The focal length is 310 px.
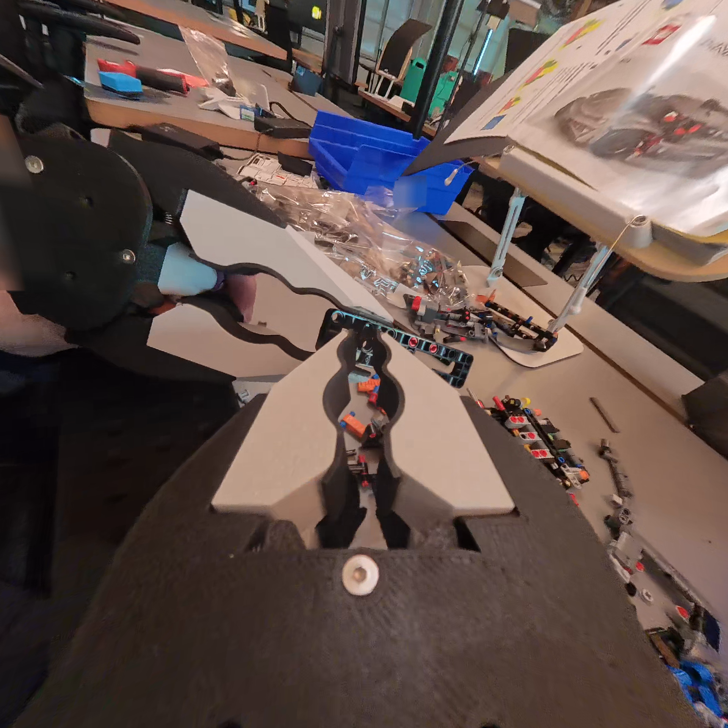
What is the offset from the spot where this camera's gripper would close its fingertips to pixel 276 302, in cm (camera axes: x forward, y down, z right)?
(18.9, -5.4, -9.8)

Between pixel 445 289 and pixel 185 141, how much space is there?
0.511 metres

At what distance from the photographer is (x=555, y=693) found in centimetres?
3.9

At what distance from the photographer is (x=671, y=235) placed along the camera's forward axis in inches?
10.41

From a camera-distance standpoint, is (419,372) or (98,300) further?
(98,300)

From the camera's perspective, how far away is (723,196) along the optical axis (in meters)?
0.253

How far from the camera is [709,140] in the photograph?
0.278 m

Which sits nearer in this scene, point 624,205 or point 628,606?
point 628,606

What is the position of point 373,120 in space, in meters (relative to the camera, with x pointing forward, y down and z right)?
(2.835, -2.261, 0.090)

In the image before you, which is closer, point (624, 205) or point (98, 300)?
point (98, 300)

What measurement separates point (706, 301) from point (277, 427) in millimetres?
1425

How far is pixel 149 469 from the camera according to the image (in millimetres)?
176

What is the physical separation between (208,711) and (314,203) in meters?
0.521

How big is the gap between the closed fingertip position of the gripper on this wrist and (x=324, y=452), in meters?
0.086

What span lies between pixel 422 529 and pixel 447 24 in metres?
1.293

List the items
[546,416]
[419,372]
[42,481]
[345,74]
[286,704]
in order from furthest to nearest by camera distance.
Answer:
[345,74] > [546,416] > [42,481] > [419,372] > [286,704]

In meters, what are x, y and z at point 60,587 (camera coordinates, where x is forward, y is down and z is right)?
(0.137, 0.100, -0.136)

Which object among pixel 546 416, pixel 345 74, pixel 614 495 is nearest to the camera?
pixel 614 495

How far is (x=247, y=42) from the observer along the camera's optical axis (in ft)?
4.487

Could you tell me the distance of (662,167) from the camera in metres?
0.287

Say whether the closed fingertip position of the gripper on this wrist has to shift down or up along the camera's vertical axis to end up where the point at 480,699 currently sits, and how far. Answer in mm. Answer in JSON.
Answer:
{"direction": "down", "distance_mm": 57}

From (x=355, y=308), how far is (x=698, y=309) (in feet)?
4.495

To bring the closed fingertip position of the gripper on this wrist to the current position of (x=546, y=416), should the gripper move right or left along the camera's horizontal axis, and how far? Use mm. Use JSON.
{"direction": "right", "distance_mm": 198}

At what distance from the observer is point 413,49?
7.921 feet

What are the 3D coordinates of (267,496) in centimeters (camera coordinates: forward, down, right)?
(6.5, 2.8, -2.1)

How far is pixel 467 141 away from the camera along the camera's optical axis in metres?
0.469

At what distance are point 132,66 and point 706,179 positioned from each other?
0.994 meters
